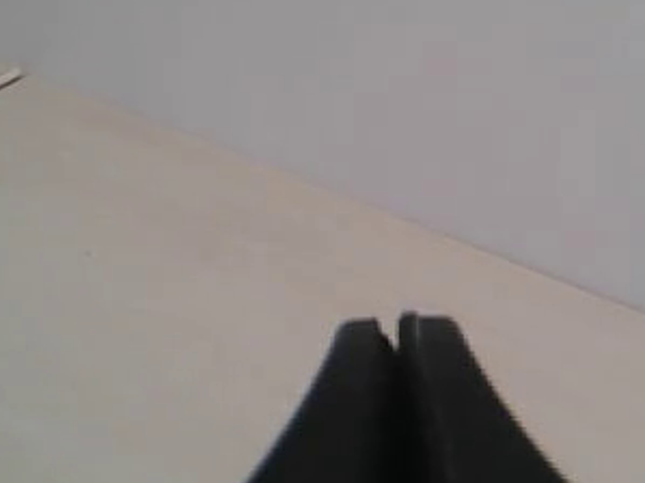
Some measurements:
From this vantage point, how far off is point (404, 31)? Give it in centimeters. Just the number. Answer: 66.4
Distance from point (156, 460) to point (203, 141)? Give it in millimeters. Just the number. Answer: 334
